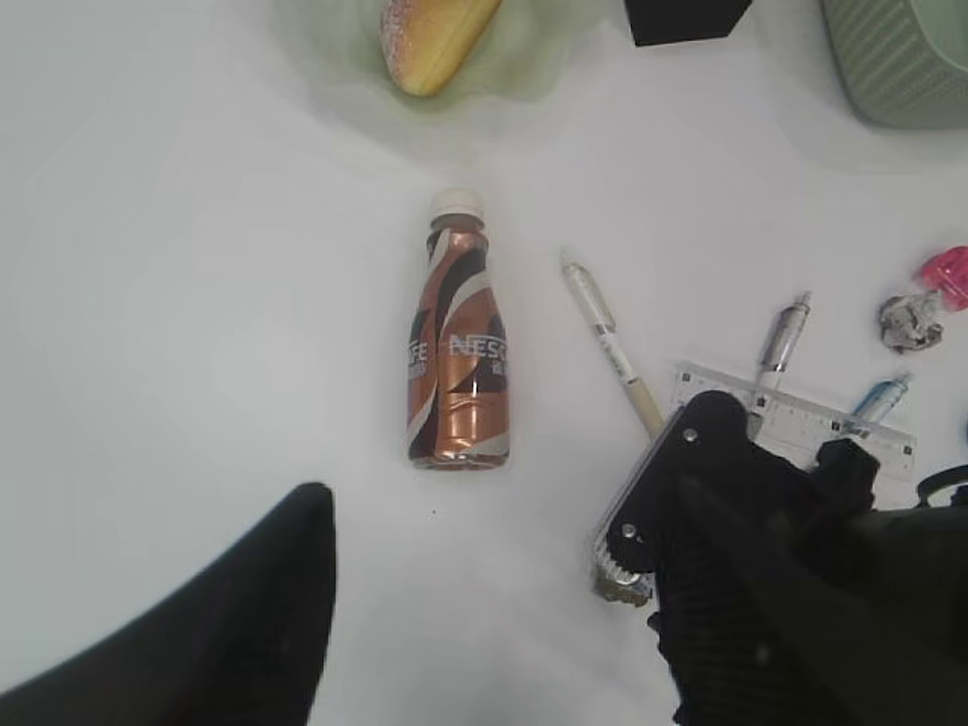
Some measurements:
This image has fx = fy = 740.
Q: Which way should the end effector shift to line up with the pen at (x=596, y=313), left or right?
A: right
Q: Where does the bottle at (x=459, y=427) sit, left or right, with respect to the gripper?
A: left
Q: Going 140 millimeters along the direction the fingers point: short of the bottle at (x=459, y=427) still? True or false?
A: True.
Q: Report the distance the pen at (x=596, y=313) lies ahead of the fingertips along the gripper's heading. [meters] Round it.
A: 0.34
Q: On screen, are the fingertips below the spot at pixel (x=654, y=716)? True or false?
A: False.
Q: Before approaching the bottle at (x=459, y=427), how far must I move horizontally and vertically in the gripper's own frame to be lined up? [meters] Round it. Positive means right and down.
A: [-0.02, 0.11]
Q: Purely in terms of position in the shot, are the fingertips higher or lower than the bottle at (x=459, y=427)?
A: Lower.
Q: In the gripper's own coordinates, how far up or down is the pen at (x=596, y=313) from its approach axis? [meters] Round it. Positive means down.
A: 0.08
